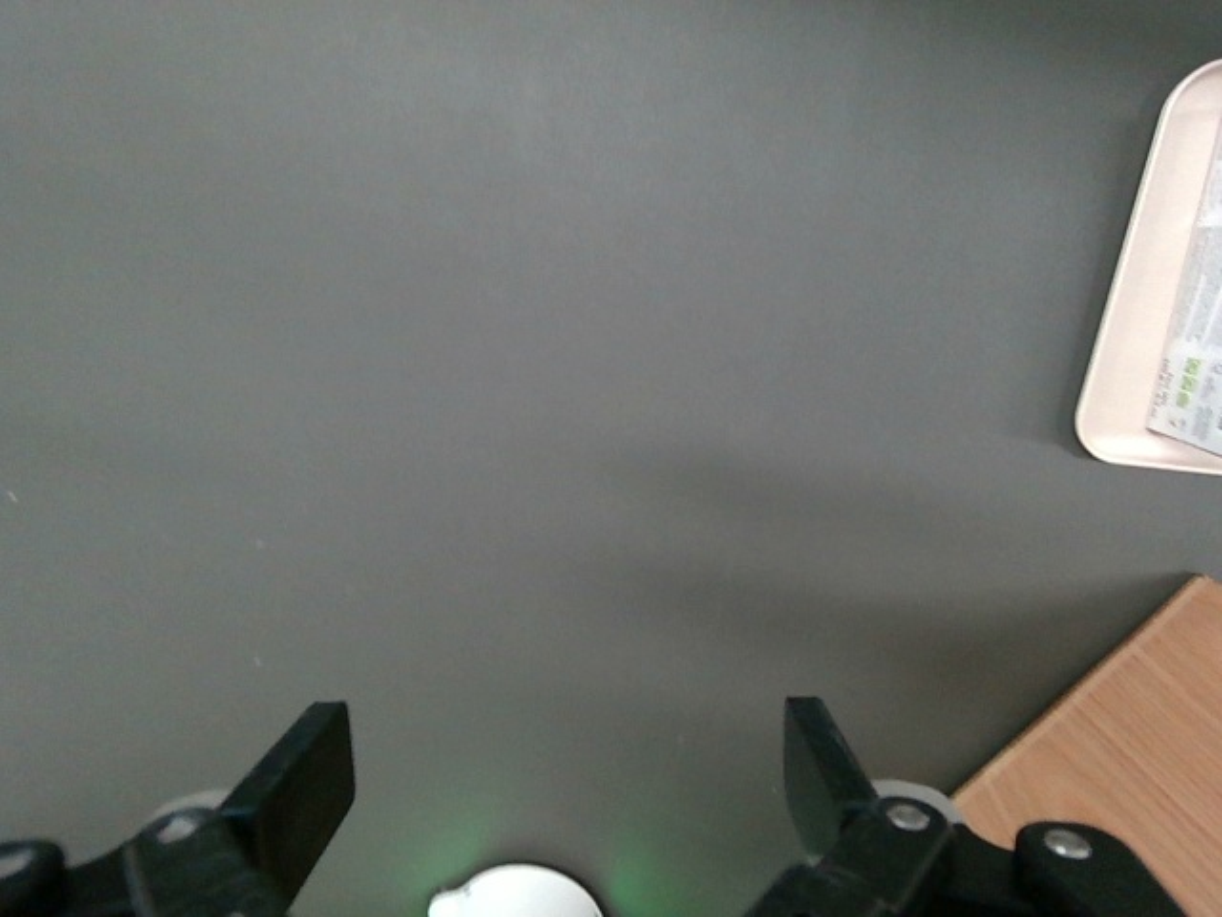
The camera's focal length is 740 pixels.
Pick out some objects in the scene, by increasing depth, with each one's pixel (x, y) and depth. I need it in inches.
- wooden board: [1133, 751], 20.4 in
- pale pink tray: [1123, 367], 20.5 in

